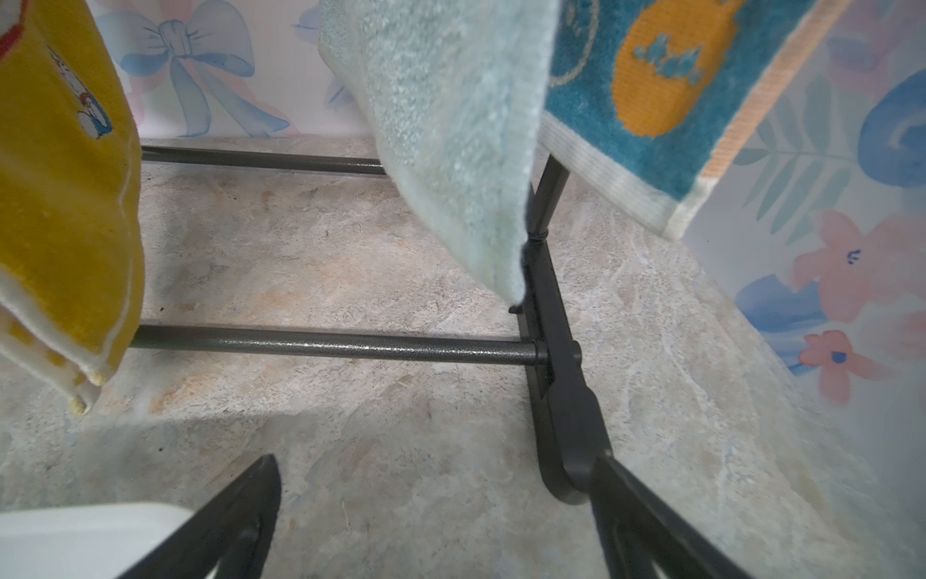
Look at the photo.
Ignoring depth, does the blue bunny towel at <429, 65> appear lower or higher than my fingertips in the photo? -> higher
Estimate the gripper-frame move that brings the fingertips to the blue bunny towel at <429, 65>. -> left: 0.005 m, up: 0.101 m, forward: 0.055 m
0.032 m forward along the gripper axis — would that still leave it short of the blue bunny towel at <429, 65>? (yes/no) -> yes
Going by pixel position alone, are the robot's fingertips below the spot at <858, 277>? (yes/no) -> yes
